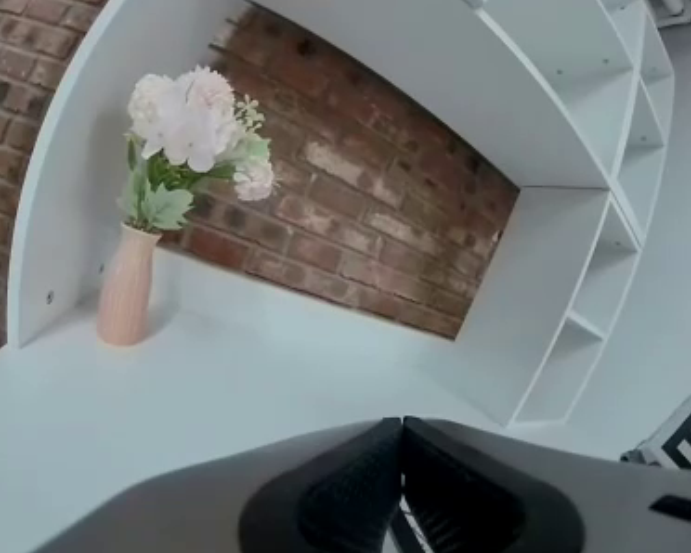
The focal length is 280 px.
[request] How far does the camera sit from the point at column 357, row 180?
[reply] Approx. 575 millimetres.
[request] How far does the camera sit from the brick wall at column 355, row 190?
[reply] Approx. 580 millimetres.
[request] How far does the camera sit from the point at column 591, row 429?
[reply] Approx. 679 millimetres.
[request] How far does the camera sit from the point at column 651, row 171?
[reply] Approx. 476 millimetres.
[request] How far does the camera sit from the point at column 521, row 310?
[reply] Approx. 506 millimetres.
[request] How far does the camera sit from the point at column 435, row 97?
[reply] Approx. 446 millimetres.
